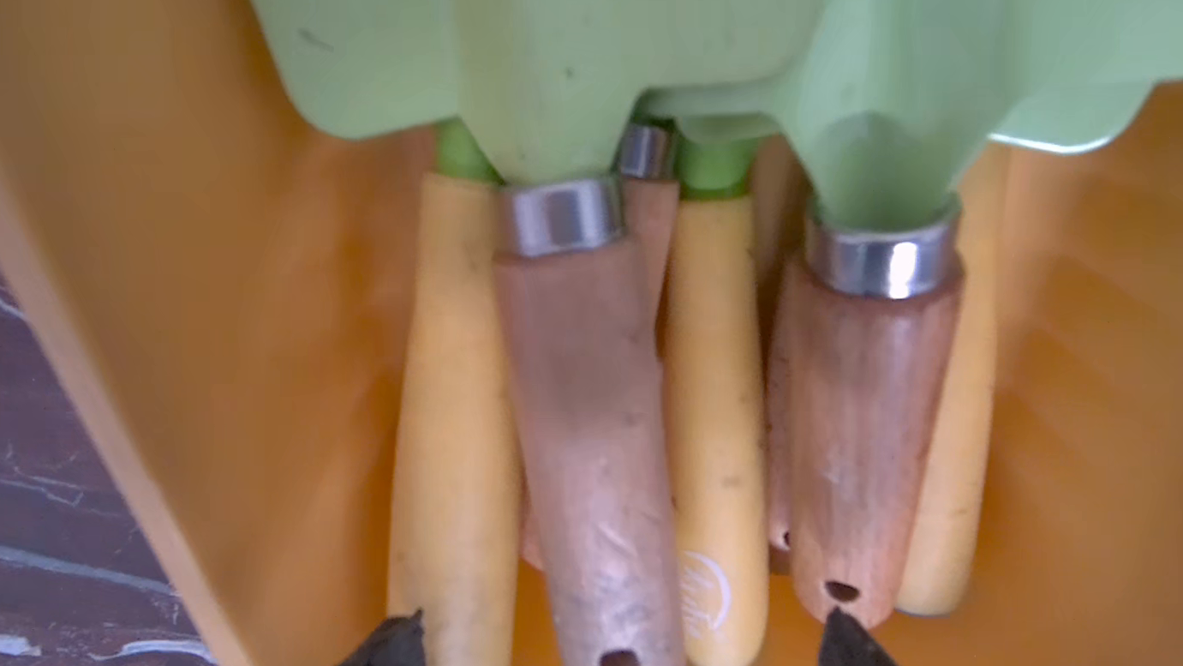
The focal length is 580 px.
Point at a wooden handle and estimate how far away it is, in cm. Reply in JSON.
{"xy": [583, 377], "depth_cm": 8.0}
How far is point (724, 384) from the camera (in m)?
0.11
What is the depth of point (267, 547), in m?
0.10
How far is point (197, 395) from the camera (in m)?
0.08
